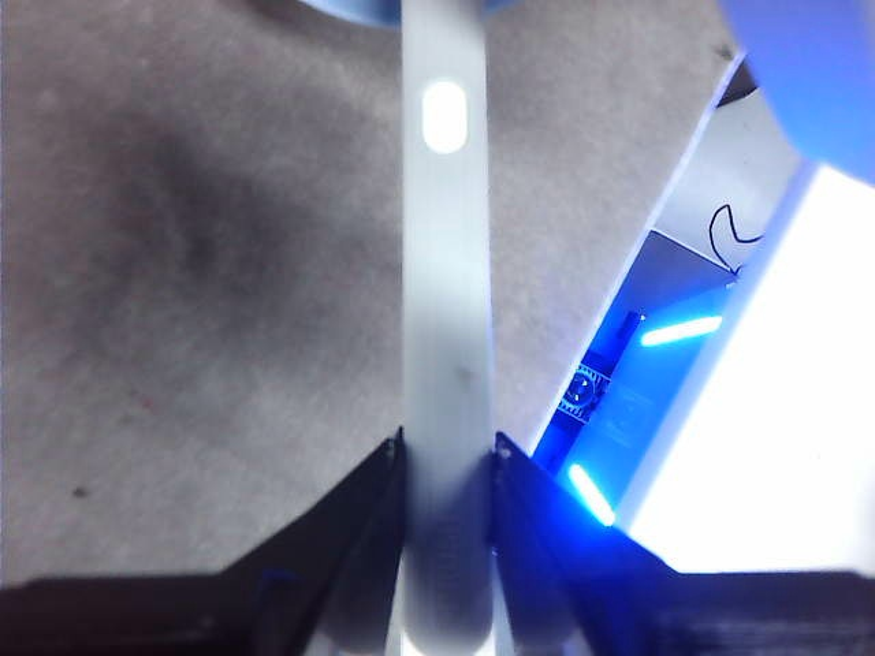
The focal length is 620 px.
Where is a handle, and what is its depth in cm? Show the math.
Position in the image: (446, 343)
Endpoints: (401, 328), (490, 327)
Size in the image = sqrt((490 - 401)**2 + (328 - 327)**2) = 89 px
Physical size ~ 1.7 cm
Distance from the camera = focal length * physical size / size in the image = 620 * 1.7 / 89 = 11.8 cm
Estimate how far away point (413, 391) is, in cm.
11.6
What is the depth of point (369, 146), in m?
0.258
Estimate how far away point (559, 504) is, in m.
0.097
